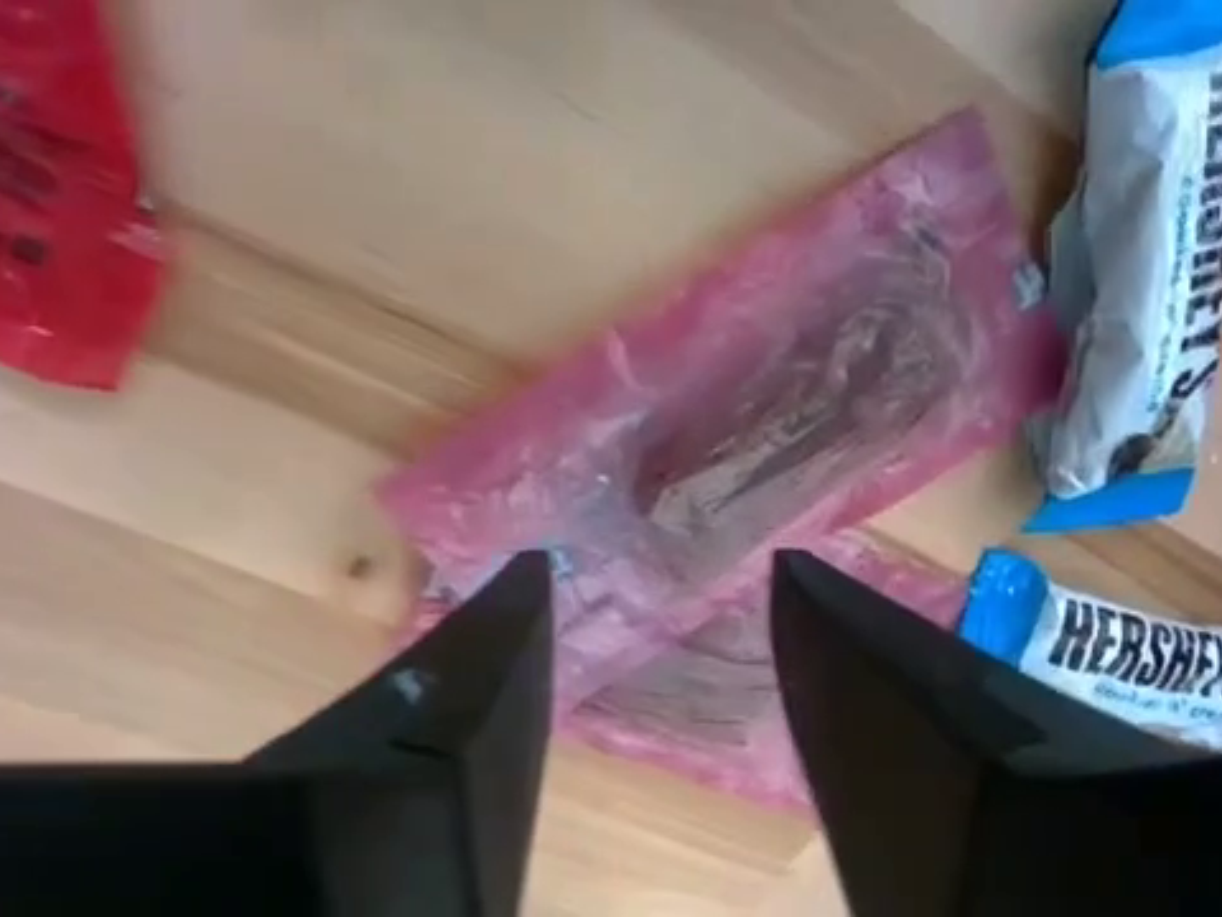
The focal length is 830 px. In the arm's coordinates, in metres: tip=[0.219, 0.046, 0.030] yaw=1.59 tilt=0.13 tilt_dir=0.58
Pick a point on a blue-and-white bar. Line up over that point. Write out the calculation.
Blue-and-white bar: pixel (1172, 230)
Going straight down, the gripper lands at: (650, 452)
Gap right in the image ≈ 0.077 m
Gap up in the image ≈ 0.040 m
Image right, in the arm's axes = (cos(yaw), sin(yaw)) = (cos(1.59), sin(1.59)) = (-0.019, 1.000)
Image up, in the arm's axes = (-sin(yaw), cos(yaw)) = (-1.000, -0.019)
Move = gap right × image right + gap up × image up = 0.077 × (-0.019, 1.000) + 0.040 × (-1.000, -0.019) = (-0.041, 0.076) m
Goal = tip + move = (0.219, 0.046) + (-0.041, 0.076) = (0.178, 0.122) m
Distance to move = √((-0.041)² + 0.076²) = 0.086 m
Lined up to begin with (within 0.02 m)? 0.086 ≥ 0.02, so no
